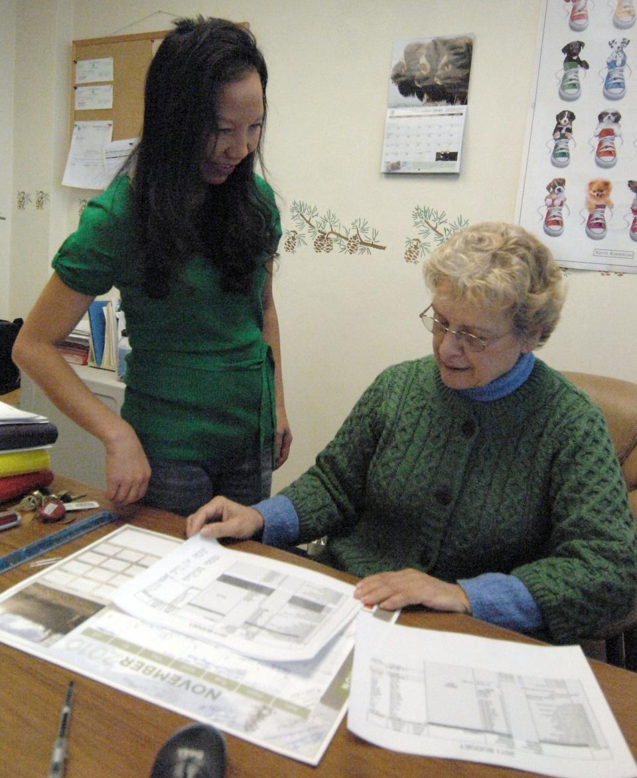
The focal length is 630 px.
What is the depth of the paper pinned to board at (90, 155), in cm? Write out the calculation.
Edge pixels: (90, 120), (85, 190)
Actual size ~ 29.8 cm
Apparent size = sqrt((90 - 85)**2 + (190 - 120)**2) = 70 px
Depth = focal length * actual size / apparent size = 630 * 29.8 / 70 = 268.2 cm
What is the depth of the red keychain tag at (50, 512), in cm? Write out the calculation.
Edge pixels: (38, 511), (66, 511)
Actual size ~ 4.6 cm
Apparent size = 66 - 38 = 28 px
Depth = focal length * actual size / apparent size = 630 * 4.6 / 28 = 103.5 cm
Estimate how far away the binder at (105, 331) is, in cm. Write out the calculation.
Edge pixels: (104, 300), (104, 369)
Actual size ~ 27.6 cm
Apparent size = 369 - 300 = 69 px
Depth = focal length * actual size / apparent size = 630 * 27.6 / 69 = 252.0 cm
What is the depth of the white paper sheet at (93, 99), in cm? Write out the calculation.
Edge pixels: (74, 98), (113, 97)
Actual size ~ 16.5 cm
Apparent size = sqrt((113 - 74)**2 + (98 - 97)**2) = 39 px
Depth = focal length * actual size / apparent size = 630 * 16.5 / 39 = 266.5 cm
